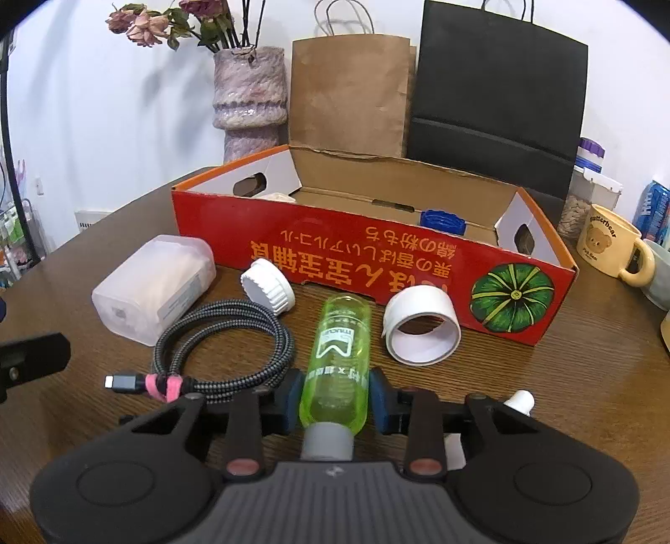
Prompt: In this picture, how far from the camera is the blue cap at pixel 443,221? Answer in a sentence.
Response: The estimated depth of the blue cap at pixel 443,221 from the camera is 32.6 centimeters.

Prompt: Is the red cardboard box at pixel 376,268 or is the green spray bottle at pixel 341,360 the farther one from the camera? Answer in a sentence.
Response: In terms of distance to the camera, between the red cardboard box at pixel 376,268 and the green spray bottle at pixel 341,360 the larger belongs to the red cardboard box.

Prompt: If I'm looking through this camera, how far away is the wooden table at pixel 586,397? Answer in a sentence.
Response: The wooden table at pixel 586,397 sits 16.2 centimeters from the camera.

Prompt: Work out how far point 442,126 is from the camera's viewpoint. Tell me briefly.
Response: From the lens, point 442,126 is about 36.5 centimeters away.

Prompt: Which one is closer to the lens, point 460,422 or point 124,369, in this image? Answer in a sentence.
Response: Out of point 460,422 and point 124,369, closest to the camera is point 460,422.

Prompt: i need the depth for point 392,54
Tell me briefly.
Response: Point 392,54 lies at roughly 36.0 centimeters from the camera.

